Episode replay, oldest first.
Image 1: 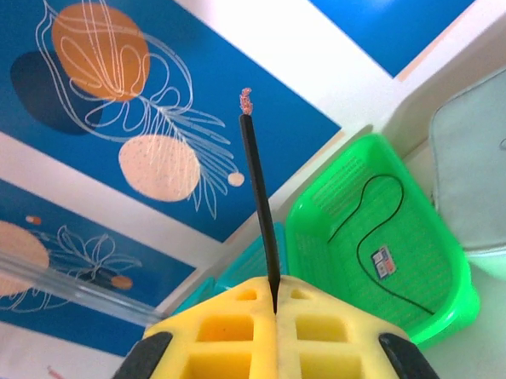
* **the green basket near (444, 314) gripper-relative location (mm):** 169 to the right, then 198 down, then 166 forward
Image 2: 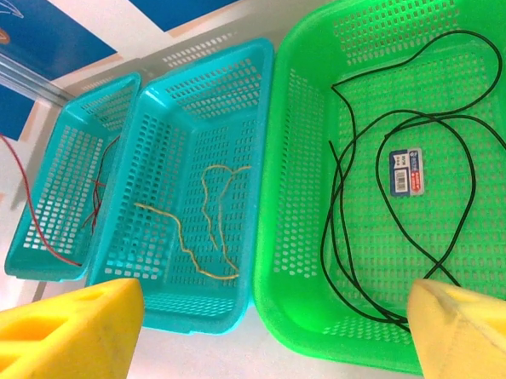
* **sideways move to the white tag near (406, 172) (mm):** 145 to the right
